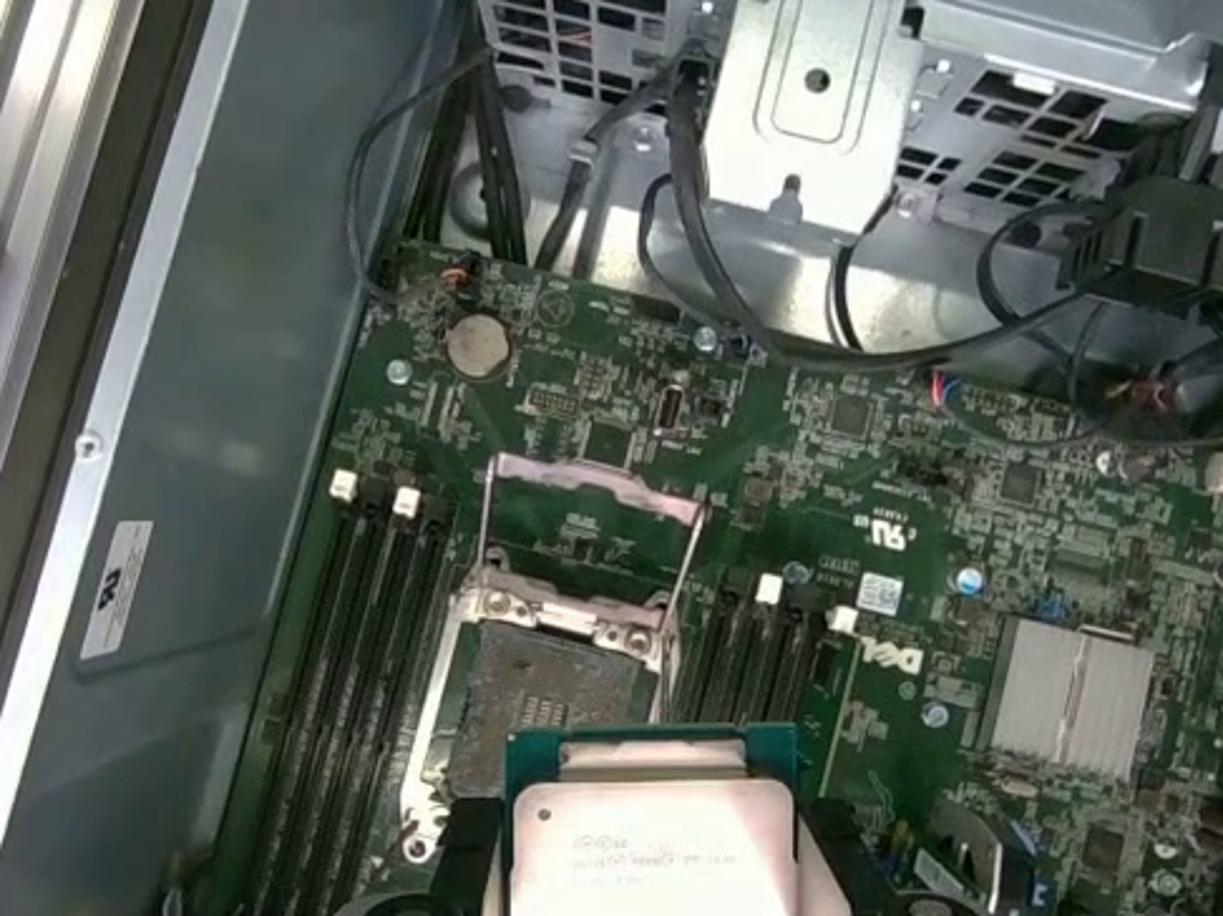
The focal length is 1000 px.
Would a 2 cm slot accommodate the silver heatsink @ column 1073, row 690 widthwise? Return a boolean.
false
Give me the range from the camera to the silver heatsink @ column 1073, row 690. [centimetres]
about 30.7 cm
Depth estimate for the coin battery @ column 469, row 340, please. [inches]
about 12.7 in
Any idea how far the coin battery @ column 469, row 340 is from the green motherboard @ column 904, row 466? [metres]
about 0.146 m
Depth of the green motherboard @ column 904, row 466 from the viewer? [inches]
about 12.7 in
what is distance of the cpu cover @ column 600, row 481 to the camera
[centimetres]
about 32.3 cm
